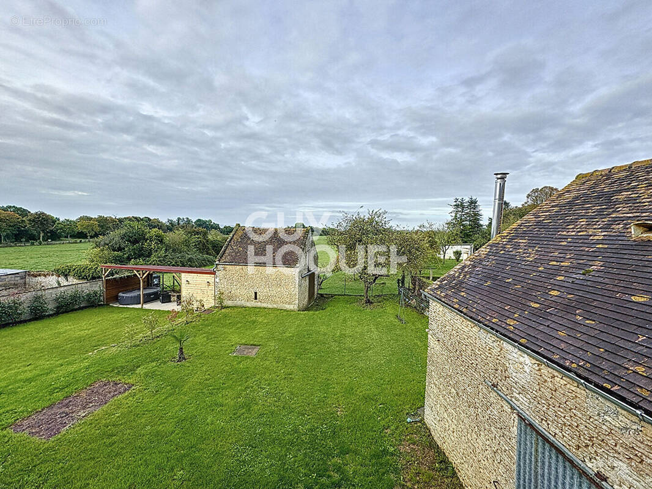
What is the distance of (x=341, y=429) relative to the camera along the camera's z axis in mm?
7336

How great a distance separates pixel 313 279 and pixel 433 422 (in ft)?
49.2

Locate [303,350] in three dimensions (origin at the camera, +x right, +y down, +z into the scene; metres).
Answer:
(-1.02, 4.72, 12.31)

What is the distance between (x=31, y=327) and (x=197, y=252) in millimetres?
25675

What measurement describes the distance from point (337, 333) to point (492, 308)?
10.4 metres

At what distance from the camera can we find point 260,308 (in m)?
18.6

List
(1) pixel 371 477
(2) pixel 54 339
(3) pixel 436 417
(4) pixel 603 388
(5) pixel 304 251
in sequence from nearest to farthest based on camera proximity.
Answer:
1. (4) pixel 603 388
2. (1) pixel 371 477
3. (3) pixel 436 417
4. (2) pixel 54 339
5. (5) pixel 304 251

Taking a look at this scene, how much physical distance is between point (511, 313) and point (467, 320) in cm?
103

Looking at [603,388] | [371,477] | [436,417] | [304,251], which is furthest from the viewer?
[304,251]

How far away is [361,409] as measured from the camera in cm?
816

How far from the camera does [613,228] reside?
198 inches

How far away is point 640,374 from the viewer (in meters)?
2.70

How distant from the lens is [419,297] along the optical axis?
20062mm

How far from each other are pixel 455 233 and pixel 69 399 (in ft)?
120

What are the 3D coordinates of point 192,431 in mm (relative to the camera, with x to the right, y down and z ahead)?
(-3460, 4837, 7172)

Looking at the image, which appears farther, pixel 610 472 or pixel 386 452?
pixel 386 452

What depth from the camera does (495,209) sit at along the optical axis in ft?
30.7

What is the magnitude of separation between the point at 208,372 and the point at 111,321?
10.1 meters

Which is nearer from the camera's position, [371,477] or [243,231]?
[371,477]

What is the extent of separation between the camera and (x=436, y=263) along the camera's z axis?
30.6 m

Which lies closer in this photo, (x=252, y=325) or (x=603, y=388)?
(x=603, y=388)

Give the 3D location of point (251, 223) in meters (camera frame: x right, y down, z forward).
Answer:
(-5.82, -1.64, 21.53)

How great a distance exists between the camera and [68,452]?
6.42m
